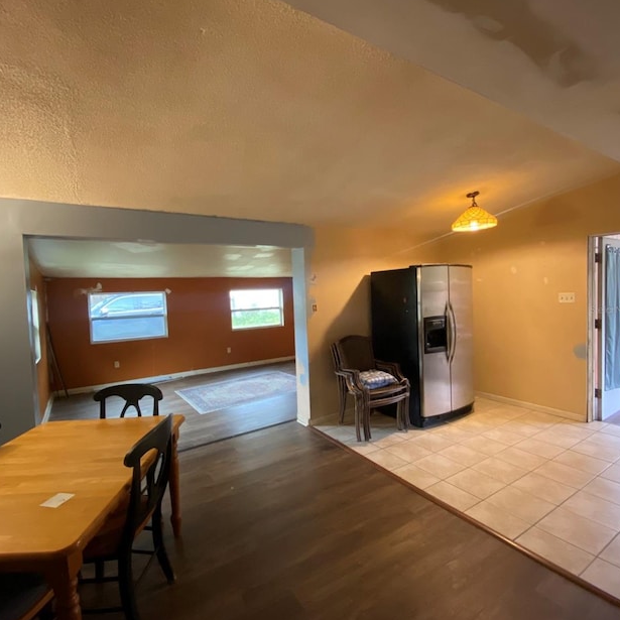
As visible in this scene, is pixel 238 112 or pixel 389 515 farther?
pixel 389 515

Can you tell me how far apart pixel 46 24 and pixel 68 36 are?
0.21 feet

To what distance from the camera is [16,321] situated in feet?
7.25

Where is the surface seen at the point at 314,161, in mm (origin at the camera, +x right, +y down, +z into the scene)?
(29, -1036, 2350)

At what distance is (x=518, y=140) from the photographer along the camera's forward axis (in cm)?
243

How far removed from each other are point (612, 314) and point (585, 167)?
1.68 meters

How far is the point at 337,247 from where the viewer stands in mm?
3919

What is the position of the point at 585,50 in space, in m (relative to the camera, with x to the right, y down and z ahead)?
(1.03, -0.97, 1.25)

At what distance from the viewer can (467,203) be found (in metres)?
3.61

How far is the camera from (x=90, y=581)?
5.00 ft

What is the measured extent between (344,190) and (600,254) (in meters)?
2.90

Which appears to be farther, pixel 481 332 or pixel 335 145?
pixel 481 332

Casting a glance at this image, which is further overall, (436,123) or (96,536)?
(436,123)

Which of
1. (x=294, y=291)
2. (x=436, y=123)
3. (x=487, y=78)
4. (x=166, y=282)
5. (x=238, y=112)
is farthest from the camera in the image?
(x=166, y=282)

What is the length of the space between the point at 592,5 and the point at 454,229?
2.29 meters

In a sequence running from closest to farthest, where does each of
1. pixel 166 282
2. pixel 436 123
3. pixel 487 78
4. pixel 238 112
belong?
1. pixel 487 78
2. pixel 238 112
3. pixel 436 123
4. pixel 166 282

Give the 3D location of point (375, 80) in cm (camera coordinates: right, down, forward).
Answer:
(33, -114, 167)

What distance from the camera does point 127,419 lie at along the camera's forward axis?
2.05 m

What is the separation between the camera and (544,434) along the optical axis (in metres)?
3.36

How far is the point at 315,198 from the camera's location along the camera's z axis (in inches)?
117

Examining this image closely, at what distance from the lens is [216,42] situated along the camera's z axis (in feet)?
4.43

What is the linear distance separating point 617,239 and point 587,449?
2.41 m

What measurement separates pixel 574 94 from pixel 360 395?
2.69 m
